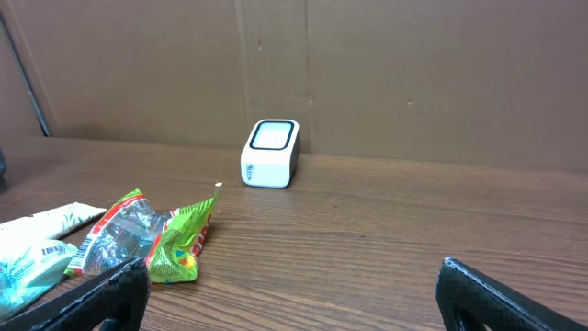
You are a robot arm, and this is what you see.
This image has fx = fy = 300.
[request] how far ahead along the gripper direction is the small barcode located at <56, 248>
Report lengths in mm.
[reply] Looks like 201 millimeters.
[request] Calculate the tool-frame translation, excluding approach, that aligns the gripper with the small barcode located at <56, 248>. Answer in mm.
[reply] Go 278 millimeters to the left and 164 millimeters down.
